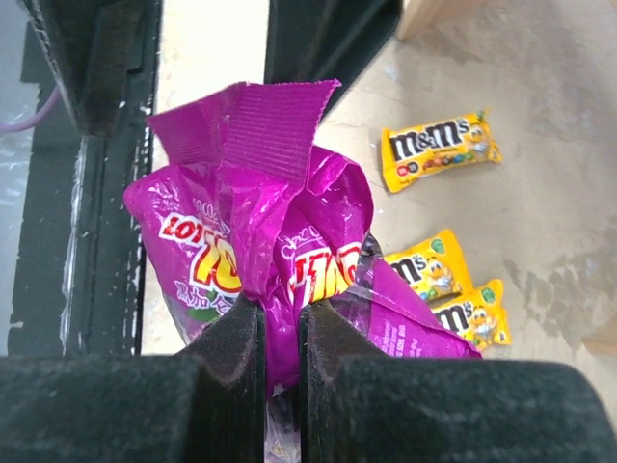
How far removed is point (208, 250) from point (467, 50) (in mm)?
436

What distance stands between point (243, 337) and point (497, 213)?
42.2cm

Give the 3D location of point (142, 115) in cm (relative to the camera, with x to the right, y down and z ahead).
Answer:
(-16.8, -11.7, 41.4)

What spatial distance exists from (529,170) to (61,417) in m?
0.509

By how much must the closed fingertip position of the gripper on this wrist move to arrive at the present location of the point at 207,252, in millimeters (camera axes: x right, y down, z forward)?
(-31, -10, 13)

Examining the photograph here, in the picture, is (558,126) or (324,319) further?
(558,126)

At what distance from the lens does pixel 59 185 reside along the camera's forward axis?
1.268 feet

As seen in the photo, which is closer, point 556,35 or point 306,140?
point 306,140

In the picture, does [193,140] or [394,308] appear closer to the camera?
[394,308]

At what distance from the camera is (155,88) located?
16.65 inches

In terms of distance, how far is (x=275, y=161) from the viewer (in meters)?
0.111

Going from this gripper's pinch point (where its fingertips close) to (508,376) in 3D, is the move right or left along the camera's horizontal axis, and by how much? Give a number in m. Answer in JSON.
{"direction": "right", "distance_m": 0.025}

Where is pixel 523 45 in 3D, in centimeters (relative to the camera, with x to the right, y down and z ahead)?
(24.4, -21.1, 48.9)

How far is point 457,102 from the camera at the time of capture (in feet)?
1.526

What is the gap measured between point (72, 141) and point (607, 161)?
56.7cm

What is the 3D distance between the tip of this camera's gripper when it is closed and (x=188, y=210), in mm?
52

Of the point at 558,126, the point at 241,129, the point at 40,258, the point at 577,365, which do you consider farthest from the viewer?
the point at 558,126

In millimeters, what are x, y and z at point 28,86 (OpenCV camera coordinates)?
(-277, -144, 399)

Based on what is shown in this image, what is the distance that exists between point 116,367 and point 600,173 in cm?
55.9

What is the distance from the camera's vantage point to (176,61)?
43.2cm

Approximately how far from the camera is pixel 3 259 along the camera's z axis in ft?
1.209

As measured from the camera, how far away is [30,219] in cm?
37.8

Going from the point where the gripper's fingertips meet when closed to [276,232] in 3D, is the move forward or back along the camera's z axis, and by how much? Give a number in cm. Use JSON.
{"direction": "back", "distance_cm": 4.6}

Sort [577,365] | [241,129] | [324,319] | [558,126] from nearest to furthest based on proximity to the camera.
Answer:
1. [324,319]
2. [241,129]
3. [577,365]
4. [558,126]

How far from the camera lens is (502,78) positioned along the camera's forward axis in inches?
18.82

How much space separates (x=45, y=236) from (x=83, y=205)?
44 millimetres

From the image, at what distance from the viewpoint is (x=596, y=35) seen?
505 mm
